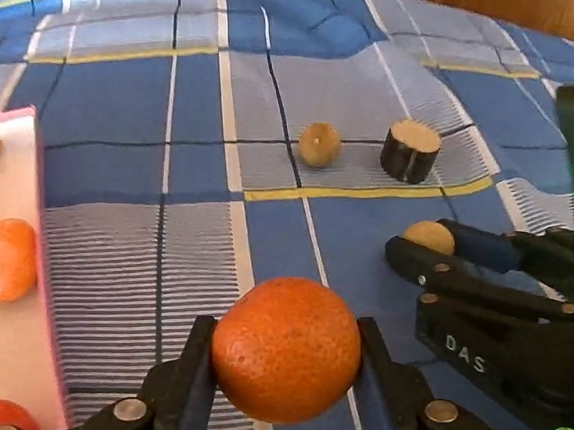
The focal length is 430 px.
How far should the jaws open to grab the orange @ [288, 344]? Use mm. 37
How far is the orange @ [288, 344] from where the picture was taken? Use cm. 9
